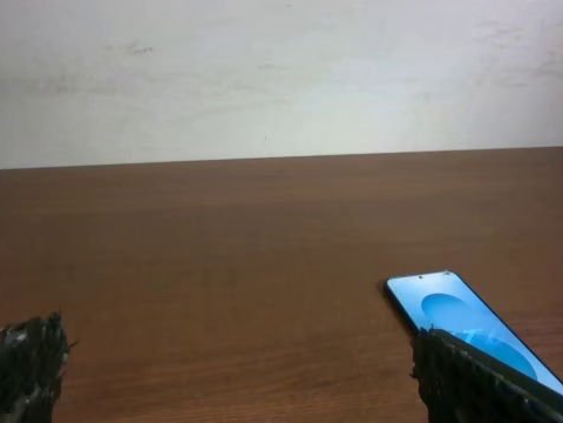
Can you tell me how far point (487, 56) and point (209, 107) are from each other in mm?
443

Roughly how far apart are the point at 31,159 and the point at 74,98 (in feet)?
0.407

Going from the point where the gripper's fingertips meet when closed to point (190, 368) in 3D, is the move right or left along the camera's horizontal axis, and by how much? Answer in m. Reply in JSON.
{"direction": "left", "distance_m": 0.059}

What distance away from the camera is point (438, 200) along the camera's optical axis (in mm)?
538

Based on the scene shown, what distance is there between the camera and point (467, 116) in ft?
2.206

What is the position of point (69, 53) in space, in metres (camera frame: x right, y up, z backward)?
(-0.289, 0.216, -0.492)

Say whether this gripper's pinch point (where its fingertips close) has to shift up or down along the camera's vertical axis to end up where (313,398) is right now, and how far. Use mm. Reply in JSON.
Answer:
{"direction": "down", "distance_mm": 98}

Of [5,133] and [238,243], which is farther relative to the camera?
[5,133]

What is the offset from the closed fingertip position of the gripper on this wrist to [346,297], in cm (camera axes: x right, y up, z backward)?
(6.9, -4.6, -26.5)

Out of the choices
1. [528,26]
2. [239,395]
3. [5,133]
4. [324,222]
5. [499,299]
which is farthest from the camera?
[528,26]

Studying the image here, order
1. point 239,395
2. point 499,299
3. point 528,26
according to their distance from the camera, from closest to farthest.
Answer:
point 239,395 < point 499,299 < point 528,26

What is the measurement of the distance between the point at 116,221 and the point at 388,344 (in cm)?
32.9

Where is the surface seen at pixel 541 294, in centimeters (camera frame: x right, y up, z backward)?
(24.6, -7.9, -38.2)

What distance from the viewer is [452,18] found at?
583 millimetres

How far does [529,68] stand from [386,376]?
0.600 metres

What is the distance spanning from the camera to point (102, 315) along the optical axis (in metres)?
0.318

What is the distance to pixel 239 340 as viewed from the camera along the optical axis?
308 millimetres

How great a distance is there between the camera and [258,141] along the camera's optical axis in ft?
2.017

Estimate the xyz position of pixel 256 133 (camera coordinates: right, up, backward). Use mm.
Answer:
(-41, 124, -607)

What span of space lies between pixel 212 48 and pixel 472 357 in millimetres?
535

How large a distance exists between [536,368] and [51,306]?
39.6 cm

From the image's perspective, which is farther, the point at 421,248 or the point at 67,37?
the point at 67,37

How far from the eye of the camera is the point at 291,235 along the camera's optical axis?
1.453 ft

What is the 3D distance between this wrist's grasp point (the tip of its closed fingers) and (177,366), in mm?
216

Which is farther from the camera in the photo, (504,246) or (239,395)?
(504,246)

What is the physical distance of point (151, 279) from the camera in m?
0.362

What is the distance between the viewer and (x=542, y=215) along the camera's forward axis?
518 millimetres
